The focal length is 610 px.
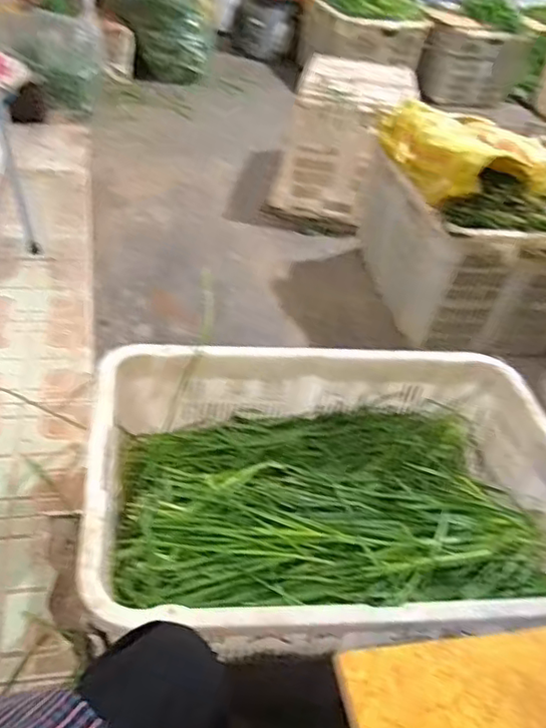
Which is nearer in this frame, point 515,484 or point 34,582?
point 34,582

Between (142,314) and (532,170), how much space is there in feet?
3.359

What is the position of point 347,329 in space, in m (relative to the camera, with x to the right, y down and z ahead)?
(0.216, -0.097, 1.835)

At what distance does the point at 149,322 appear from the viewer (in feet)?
5.434

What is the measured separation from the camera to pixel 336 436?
105.6cm

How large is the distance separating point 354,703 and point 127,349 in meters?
0.608

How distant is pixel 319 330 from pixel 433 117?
657 millimetres

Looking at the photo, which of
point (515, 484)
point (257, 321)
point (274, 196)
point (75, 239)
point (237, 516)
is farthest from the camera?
point (274, 196)

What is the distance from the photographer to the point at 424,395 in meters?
1.102

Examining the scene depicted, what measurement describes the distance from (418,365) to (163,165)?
2.012 meters

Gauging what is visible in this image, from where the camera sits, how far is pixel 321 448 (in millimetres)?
1032

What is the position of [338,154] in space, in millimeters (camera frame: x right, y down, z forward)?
(227, -734, 2285)

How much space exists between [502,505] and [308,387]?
13.90 inches

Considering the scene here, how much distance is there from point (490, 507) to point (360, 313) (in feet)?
3.342

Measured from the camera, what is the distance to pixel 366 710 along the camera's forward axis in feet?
1.763

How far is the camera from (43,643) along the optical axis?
2.393 ft

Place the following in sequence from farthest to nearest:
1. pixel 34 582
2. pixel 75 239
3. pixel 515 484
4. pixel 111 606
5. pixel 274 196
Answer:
pixel 274 196, pixel 75 239, pixel 515 484, pixel 34 582, pixel 111 606

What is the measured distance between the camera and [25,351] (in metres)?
1.168

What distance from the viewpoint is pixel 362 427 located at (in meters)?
1.085

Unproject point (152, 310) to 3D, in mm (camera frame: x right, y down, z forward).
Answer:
(-336, -146, 1691)

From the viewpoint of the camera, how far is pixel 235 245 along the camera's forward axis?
2.074m

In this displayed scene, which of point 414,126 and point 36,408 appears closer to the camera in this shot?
point 36,408

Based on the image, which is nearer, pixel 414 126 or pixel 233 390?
pixel 233 390
